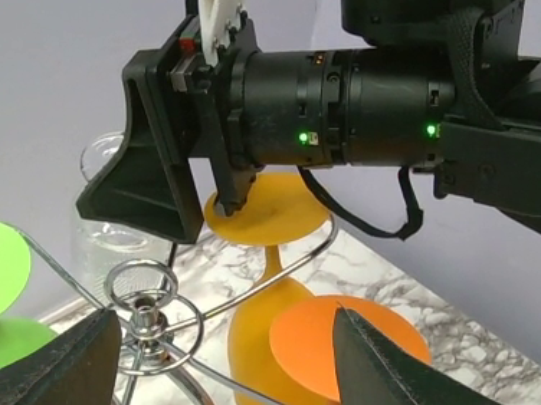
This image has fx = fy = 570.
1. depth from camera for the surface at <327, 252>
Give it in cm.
Its depth is about 81.3 cm.
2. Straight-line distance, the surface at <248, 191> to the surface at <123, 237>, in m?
About 0.093 m apart.
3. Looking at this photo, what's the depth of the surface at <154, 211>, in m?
Close to 0.308 m.
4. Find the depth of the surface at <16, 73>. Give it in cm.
It's roughly 50.9 cm from the lens.
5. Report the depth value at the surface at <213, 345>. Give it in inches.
The surface at <213, 345> sits about 26.2 in away.
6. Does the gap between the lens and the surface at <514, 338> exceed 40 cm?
yes
